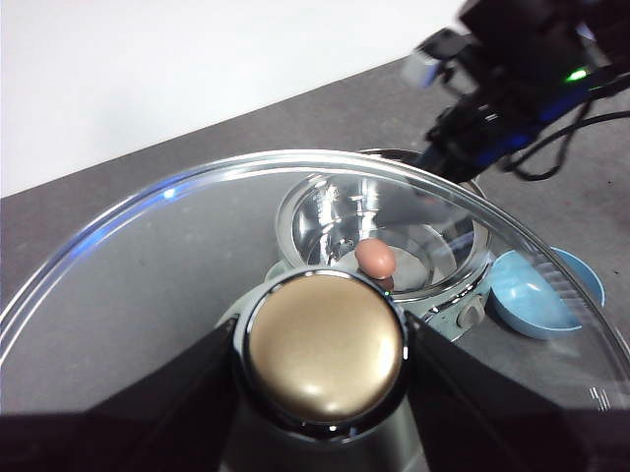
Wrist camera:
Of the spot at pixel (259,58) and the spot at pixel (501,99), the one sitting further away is the spot at pixel (259,58).
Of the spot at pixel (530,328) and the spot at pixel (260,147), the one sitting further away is the spot at pixel (260,147).
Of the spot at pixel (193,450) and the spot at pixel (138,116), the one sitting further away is the spot at pixel (138,116).
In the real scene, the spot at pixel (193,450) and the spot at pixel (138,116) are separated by 0.82m, point to point.
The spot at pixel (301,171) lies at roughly 0.21m from the camera.
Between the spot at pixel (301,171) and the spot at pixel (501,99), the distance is 0.22m.
